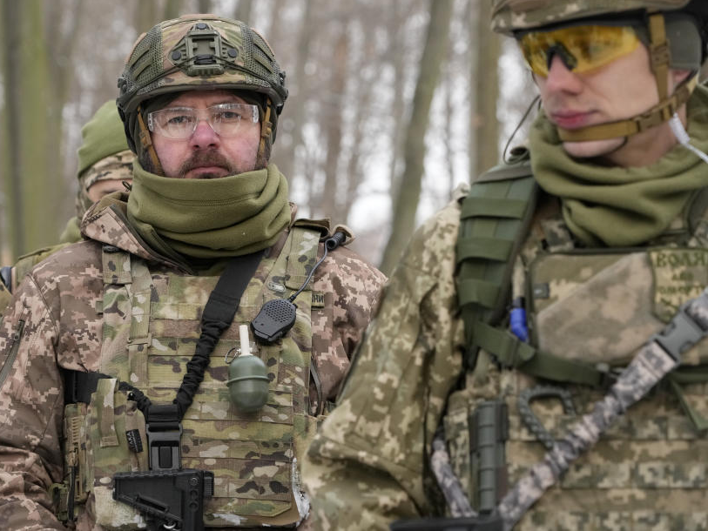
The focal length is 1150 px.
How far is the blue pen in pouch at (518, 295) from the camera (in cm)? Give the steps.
Edges: (517, 258), (524, 342)
True span ≈ 20.4 cm
Apparent span = √((524 - 517)² + (342 - 258)²) = 84 px
Distance = focal length · true span / apparent span = 1150 · 20.4 / 84 = 279.3 cm
